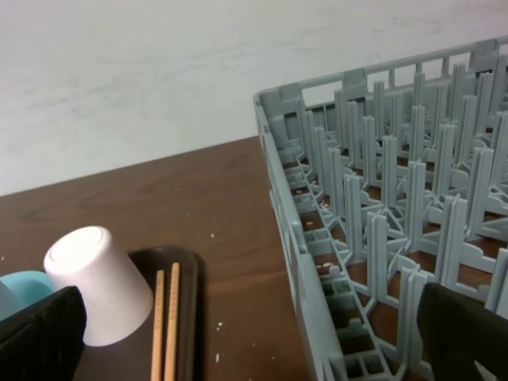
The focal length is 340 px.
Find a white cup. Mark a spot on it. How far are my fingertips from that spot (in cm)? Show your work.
Where the fingertips would meet: pixel (242, 315), depth: about 9.5 cm
White cup: pixel (88, 262), depth: about 26.6 cm
Ahead = object depth - fingertip depth = 26.6 - 9.5 = 17.1 cm
Right of the fingertips: about -12.1 cm
Down from the fingertips: about 2.3 cm
Straight-line distance = sqrt(ahead^2 + right^2 + down^2) = sqrt(17.1^2 + (-12.1)^2 + 2.3^2) = 21.1 cm
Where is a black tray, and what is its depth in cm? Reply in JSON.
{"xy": [118, 361], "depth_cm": 27.8}
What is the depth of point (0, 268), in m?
0.432
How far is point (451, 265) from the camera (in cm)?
24.3
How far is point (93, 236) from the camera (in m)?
0.289
